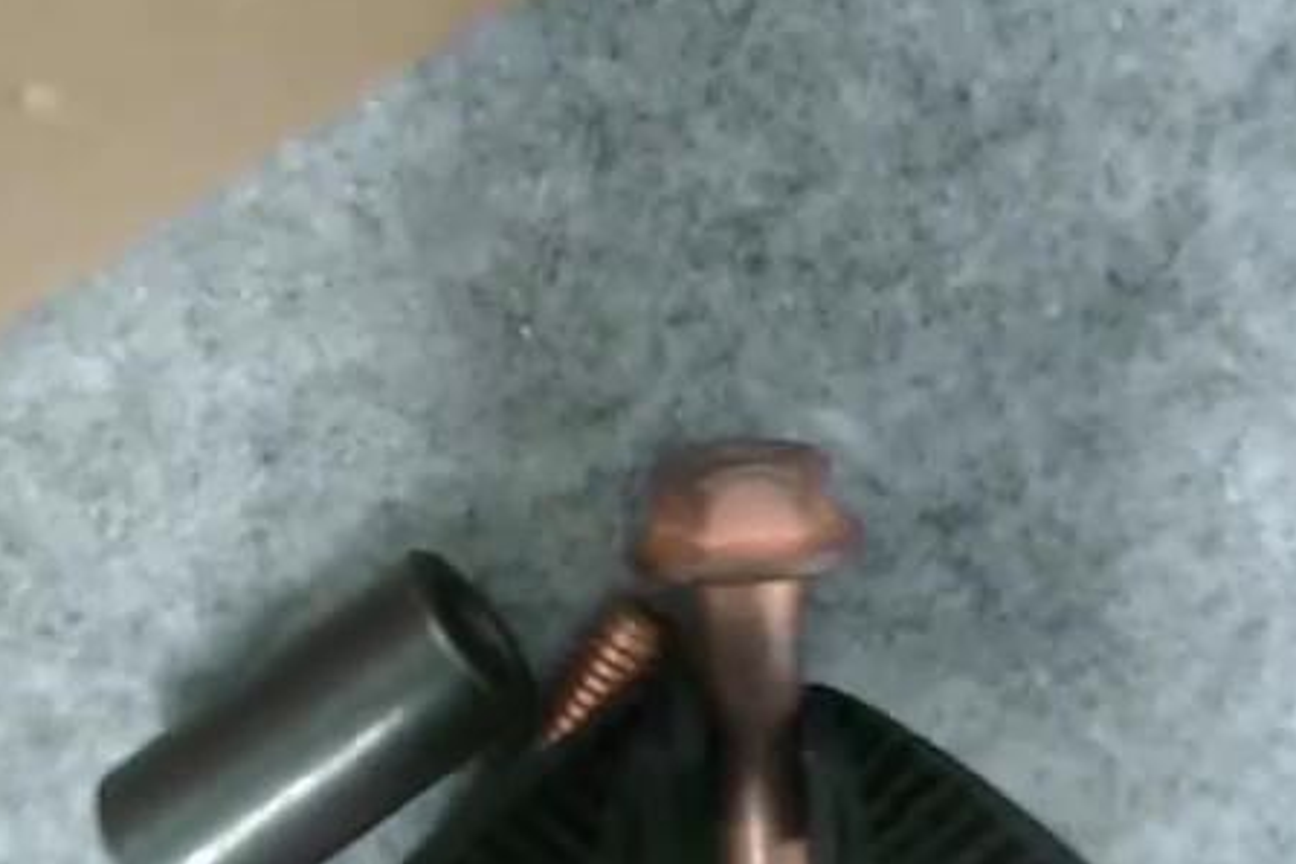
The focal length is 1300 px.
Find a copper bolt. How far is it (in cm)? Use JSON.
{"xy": [624, 642], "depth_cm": 11.8}
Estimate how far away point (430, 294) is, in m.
0.121
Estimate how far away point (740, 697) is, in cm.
11.6
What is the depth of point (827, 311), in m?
0.125
